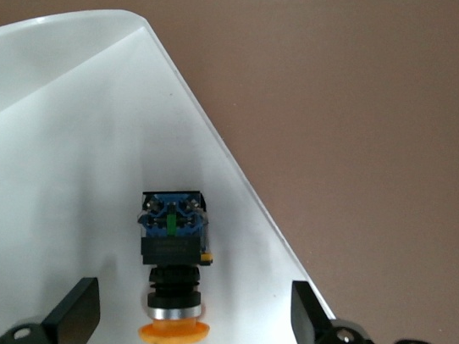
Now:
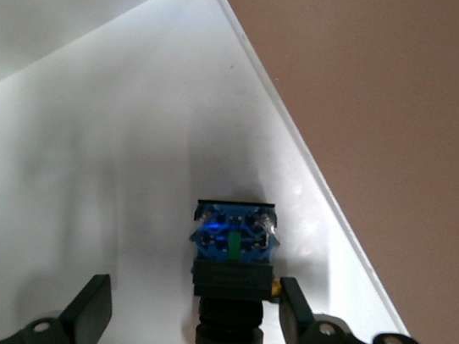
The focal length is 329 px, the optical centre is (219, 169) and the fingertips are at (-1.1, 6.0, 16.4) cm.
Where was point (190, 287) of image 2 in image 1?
[141, 258]
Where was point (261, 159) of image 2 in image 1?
[196, 162]
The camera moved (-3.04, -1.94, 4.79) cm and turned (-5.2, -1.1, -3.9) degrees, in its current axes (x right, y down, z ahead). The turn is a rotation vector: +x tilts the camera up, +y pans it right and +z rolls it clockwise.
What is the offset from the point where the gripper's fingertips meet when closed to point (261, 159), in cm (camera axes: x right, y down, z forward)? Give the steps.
Same point in image 1: (196, 162)
Lens distortion: small
Without the rotation = (196, 162) rotated by (5.2, 1.1, 3.9) degrees = (204, 131)
Shift in x = 204 - 261 = -57 px
Pixels from centre = 204 - 219 = -15 px
Depth = (focal length * move right - pixels from centre * move ahead) / shift = (329 * (-3.04) - (-15) * 4.79) / (-57) = (-1000.16 - (-71.85)) / (-57) = -928.31 / (-57) = 16.3 cm
Right of the camera = (x - centre x) * depth / focal length = (261 - 219) * 16.3 / 329 = 2.1 cm
Down from the camera = (y - centre y) * depth / focal length = (159 - 169) * 16.3 / 329 = -0.5 cm
Offset = (right, down, depth) - fingertips = (2.1, -0.5, 16.3) - (-1.1, 6.0, 16.4) = (3.2, -6.5, -0.1) cm
Between the fingers? no
